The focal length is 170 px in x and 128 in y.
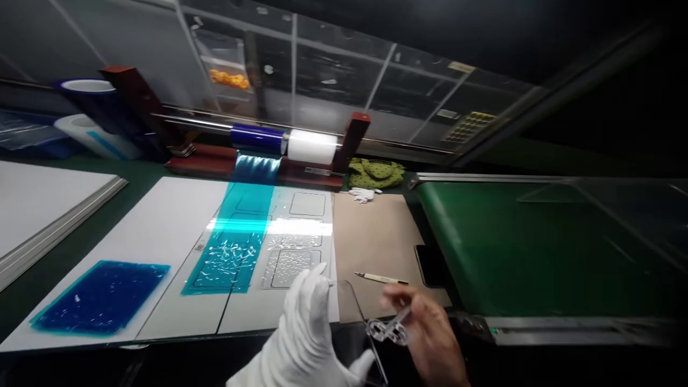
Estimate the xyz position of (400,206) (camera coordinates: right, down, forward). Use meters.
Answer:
(0.241, 0.069, 0.672)

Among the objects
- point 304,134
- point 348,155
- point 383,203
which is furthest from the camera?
point 383,203

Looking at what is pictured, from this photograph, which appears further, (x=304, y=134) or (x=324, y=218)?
(x=324, y=218)

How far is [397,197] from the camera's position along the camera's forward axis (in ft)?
2.302

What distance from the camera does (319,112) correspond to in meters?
0.595

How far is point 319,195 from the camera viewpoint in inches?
24.81

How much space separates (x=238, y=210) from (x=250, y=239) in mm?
132

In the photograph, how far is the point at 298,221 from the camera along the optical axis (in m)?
0.536

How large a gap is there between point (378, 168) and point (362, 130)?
1.003 feet

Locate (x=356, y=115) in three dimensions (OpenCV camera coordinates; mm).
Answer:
(38, -266, 427)

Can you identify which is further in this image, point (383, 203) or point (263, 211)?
point (383, 203)

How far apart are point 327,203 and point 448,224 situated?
37.5cm

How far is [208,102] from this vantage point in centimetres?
49.6

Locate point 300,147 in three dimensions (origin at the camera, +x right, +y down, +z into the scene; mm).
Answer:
(-116, -173, 477)

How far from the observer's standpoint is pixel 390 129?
0.629 metres

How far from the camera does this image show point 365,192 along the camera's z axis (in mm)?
644

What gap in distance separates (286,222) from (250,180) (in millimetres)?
206

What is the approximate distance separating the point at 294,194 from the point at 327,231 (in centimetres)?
21.2

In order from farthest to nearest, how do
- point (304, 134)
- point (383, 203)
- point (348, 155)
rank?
1. point (383, 203)
2. point (348, 155)
3. point (304, 134)

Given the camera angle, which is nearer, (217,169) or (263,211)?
(263,211)

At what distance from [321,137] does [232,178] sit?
12.72 inches

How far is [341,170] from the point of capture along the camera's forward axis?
0.603 meters

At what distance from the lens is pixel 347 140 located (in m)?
0.475
